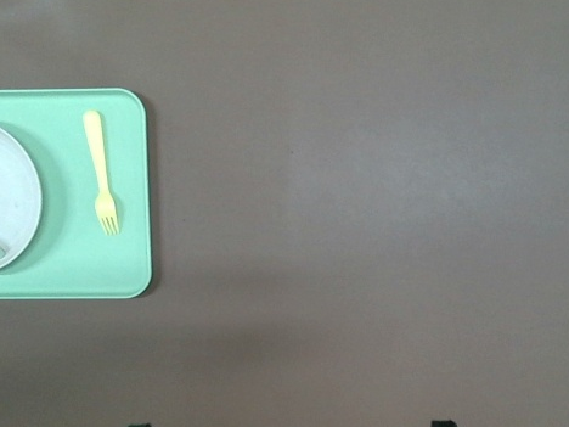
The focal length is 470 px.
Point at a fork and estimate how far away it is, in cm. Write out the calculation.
Position in the image: (93, 121)
Edge pixels: (89, 111), (109, 233)
Span in pixels = √((109 − 89)² + (233 − 111)²) = 124 px
True span ≈ 15.6 cm
Distance = focal length × true span ÷ span in pixels = 470 × 15.6 ÷ 124 = 59.1 cm
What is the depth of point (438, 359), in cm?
60.9
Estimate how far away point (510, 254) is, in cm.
59.5
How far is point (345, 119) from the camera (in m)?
0.587
